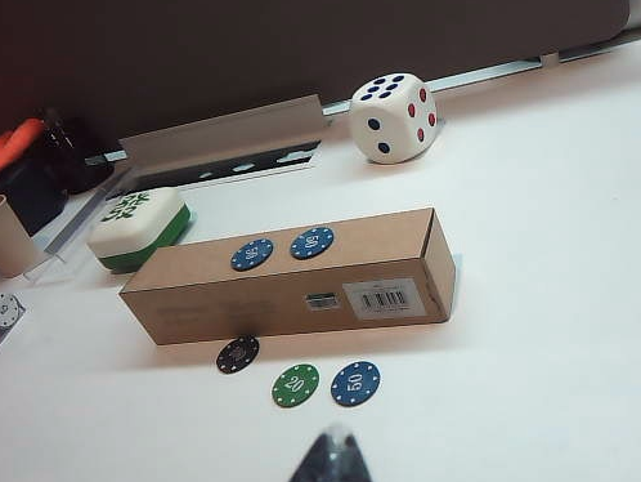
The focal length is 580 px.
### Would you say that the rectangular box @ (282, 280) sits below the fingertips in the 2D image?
no

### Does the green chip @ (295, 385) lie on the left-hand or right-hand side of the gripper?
left

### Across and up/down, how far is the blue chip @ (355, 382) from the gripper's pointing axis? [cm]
left: 2.3, down: 26.0

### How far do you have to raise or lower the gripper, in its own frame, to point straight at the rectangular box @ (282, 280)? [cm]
down: 21.7

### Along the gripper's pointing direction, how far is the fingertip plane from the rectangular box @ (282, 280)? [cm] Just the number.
31.1

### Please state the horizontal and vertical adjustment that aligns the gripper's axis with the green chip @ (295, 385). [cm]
left: 7.1, down: 27.7

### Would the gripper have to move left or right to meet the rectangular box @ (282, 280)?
left

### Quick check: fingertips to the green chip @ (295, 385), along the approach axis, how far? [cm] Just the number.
25.5

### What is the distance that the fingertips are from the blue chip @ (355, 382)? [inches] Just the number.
14.1

